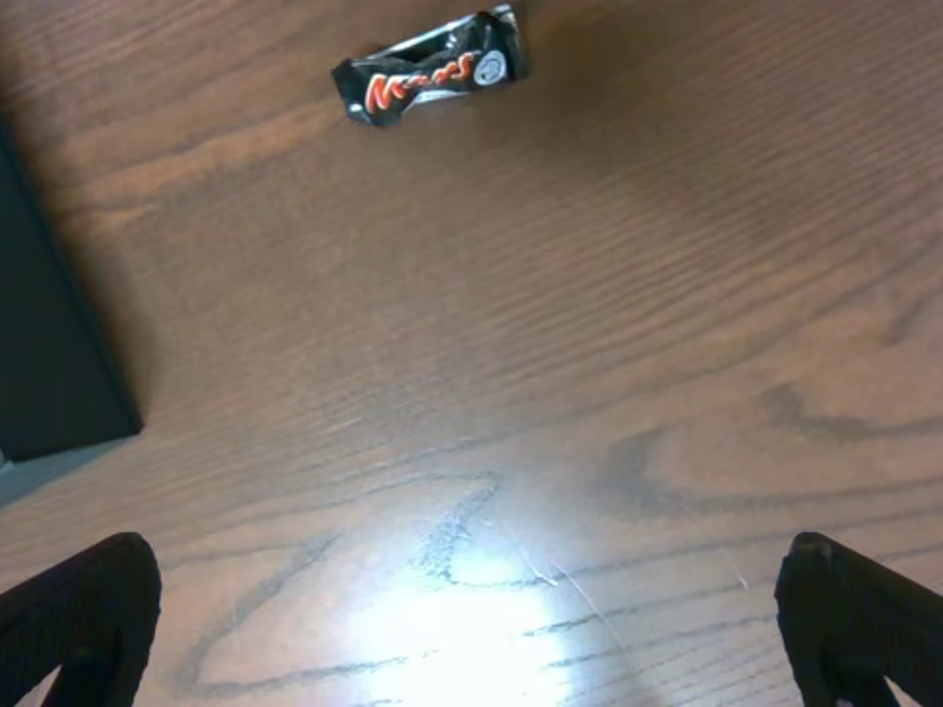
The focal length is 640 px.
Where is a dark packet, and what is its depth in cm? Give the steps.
Location: (464, 57)
Endpoints: (345, 100), (521, 38)
Span in pixels = √((521 − 345)² + (100 − 38)²) = 187 px
True span ≈ 8.1 cm
Depth = focal length × true span ÷ span in pixels = 640 × 8.1 ÷ 187 = 27.7 cm
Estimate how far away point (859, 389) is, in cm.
26.9
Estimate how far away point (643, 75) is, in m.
0.280
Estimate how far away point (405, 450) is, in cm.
29.6
